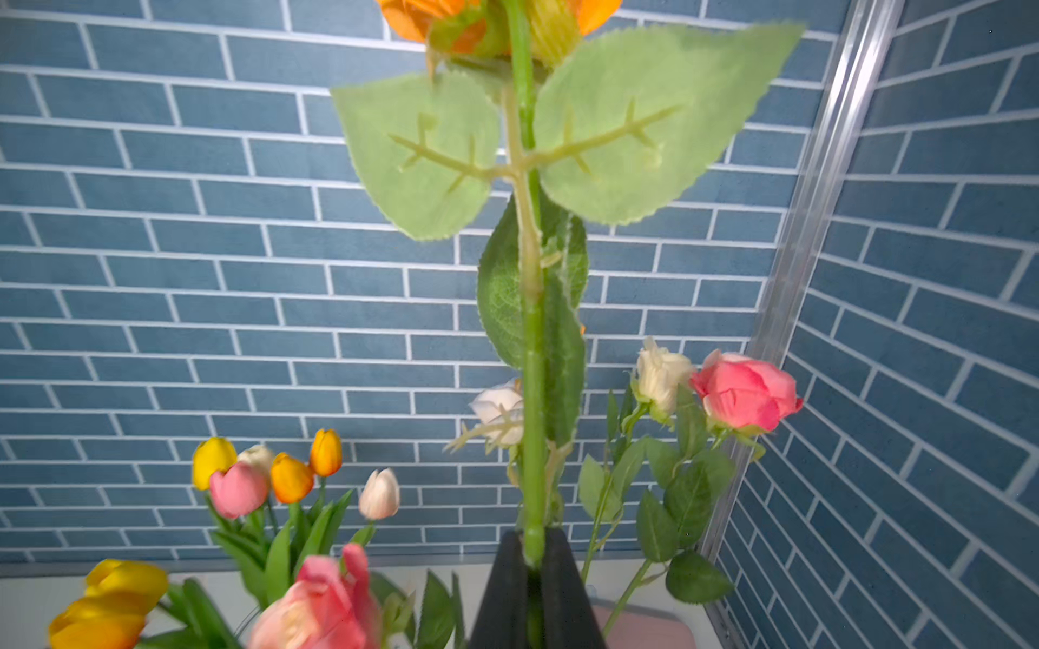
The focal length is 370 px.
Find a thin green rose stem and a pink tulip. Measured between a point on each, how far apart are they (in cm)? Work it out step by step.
Thin green rose stem: pixel (532, 438), depth ≈ 8.6 cm
Pink tulip: pixel (239, 488), depth ≈ 31.9 cm
Gap in the image plane ≈ 27.1 cm
Depth gap = 31.9 - 8.6 = 23.3 cm
Straight-line distance = √(gap in the image plane² + depth gap²) = √(27.1² + 23.3²) = 35.7 cm
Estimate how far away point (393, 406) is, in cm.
52.7
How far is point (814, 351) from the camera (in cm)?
45.9
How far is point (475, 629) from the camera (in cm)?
6.5
